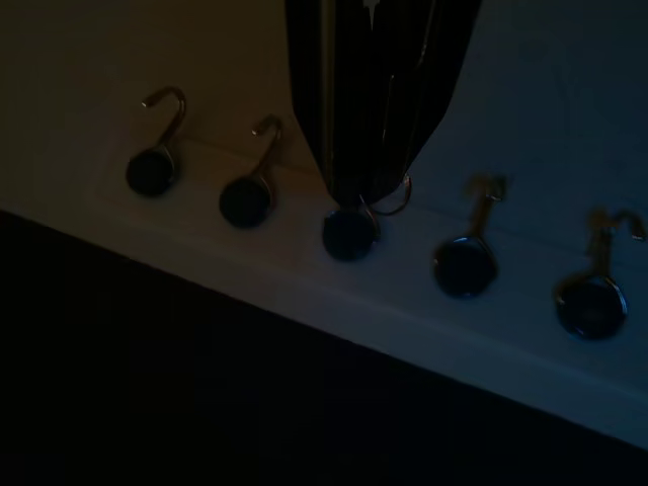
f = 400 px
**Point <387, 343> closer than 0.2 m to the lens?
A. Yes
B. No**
A

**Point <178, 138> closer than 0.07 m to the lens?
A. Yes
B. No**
B

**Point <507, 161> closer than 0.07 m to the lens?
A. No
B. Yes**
A

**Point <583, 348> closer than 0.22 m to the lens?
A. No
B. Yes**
B

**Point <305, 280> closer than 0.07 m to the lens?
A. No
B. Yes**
A

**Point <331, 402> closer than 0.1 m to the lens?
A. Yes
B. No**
B

